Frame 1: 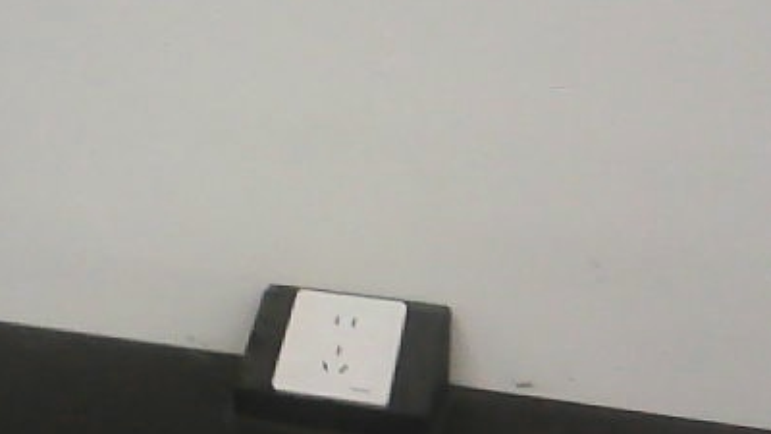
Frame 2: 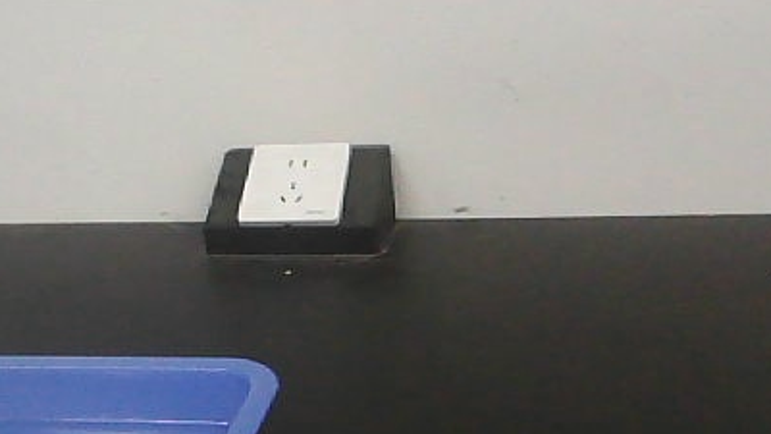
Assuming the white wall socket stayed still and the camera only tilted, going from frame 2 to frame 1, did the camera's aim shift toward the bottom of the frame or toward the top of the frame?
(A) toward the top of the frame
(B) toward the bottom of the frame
(A) toward the top of the frame
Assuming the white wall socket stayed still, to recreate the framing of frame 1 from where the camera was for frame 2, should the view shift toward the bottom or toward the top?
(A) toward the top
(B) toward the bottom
(A) toward the top
